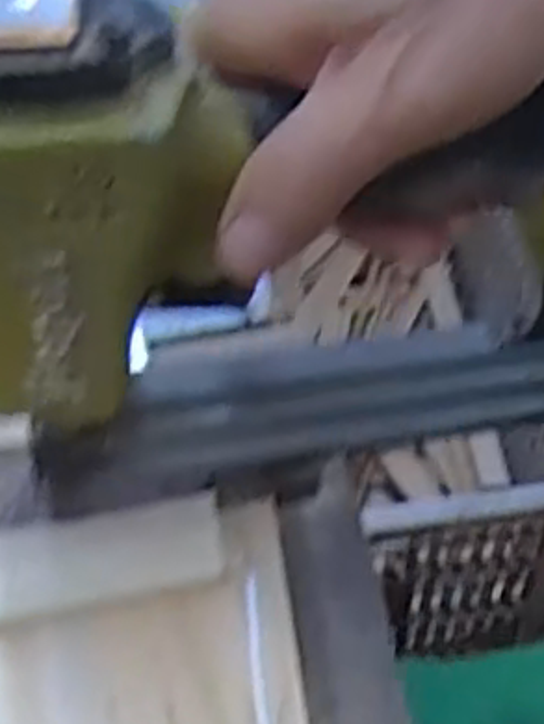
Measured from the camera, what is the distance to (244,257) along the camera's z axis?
0.267 m

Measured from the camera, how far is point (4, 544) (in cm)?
34.9

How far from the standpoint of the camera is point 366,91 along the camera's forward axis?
244 millimetres

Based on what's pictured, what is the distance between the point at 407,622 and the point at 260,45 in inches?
29.24

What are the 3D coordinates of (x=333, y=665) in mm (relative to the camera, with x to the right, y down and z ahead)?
(18, 90, 339)

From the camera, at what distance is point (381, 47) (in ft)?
0.795

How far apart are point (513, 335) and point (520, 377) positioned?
0.015 metres

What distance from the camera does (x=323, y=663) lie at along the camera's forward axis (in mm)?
339

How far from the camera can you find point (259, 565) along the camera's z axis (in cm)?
35.3

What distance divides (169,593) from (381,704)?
0.070 metres

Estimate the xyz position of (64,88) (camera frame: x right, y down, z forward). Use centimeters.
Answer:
(-4.2, -5.5, 22.8)

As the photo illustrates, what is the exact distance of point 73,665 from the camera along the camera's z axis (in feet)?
1.102

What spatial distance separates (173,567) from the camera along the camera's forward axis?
34.6cm

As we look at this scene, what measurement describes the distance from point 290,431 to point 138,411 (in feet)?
0.161

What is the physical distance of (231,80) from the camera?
265mm

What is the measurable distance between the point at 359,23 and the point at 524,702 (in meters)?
0.315

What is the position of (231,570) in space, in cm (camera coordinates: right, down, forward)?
(-1.2, 6.3, 34.7)

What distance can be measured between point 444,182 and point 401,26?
54 millimetres
